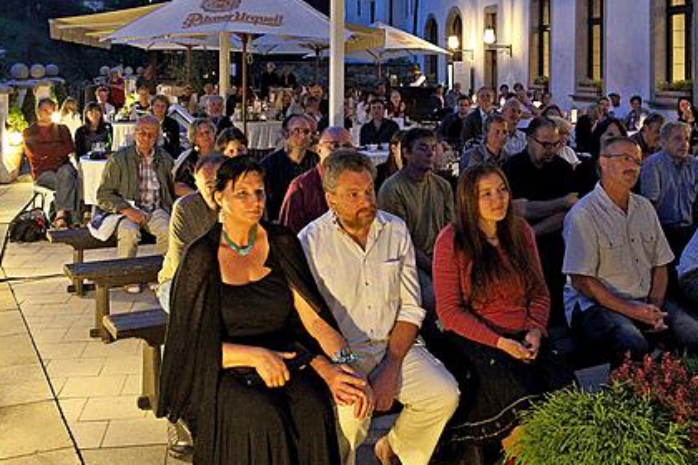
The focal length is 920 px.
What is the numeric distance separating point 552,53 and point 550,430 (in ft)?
59.9

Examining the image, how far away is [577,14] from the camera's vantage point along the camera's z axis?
18810 millimetres

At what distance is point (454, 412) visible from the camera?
12.4 feet

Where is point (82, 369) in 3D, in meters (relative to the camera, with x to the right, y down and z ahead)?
(-1.53, 0.78, 5.45)

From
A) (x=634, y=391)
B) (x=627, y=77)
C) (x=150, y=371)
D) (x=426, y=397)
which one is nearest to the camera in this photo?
(x=634, y=391)

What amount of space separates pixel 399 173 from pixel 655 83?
11.5 metres

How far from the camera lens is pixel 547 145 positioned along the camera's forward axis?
6.16m

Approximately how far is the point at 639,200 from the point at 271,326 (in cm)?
209

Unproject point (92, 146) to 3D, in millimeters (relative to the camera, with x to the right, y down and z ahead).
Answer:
(-2856, -960, 10389)

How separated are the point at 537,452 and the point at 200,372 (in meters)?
1.23

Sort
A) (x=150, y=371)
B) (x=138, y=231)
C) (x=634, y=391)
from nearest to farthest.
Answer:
(x=634, y=391)
(x=150, y=371)
(x=138, y=231)

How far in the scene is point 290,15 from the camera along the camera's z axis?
8.39 m

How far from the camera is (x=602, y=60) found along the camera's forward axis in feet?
59.0

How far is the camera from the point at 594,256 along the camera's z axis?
14.6 feet

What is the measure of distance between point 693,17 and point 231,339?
497 inches

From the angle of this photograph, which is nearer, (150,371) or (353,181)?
(353,181)

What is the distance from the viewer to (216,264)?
3528mm

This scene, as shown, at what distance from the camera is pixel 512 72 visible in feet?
77.7

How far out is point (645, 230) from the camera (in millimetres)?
4552

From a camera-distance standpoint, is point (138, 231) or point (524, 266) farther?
point (138, 231)

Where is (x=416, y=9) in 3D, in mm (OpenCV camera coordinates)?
(2714, -9017, 36698)

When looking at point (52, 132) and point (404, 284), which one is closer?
point (404, 284)

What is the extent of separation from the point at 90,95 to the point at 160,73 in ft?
29.7
